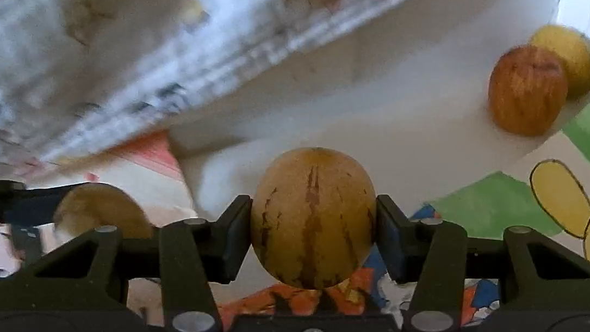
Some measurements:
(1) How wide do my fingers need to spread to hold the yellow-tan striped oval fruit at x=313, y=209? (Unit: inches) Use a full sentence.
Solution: The estimated width of the yellow-tan striped oval fruit at x=313, y=209 is 1.5in.
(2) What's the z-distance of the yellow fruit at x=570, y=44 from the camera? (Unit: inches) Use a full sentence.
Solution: Relative to the camera, the yellow fruit at x=570, y=44 sits at a depth of 11.4in.
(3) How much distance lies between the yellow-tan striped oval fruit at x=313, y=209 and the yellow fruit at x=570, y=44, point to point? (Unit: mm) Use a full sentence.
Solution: The straight-line distance between the yellow-tan striped oval fruit at x=313, y=209 and the yellow fruit at x=570, y=44 is 287mm.
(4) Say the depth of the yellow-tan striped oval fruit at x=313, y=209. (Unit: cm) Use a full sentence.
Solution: The camera sees the yellow-tan striped oval fruit at x=313, y=209 at a depth of 11.8cm.
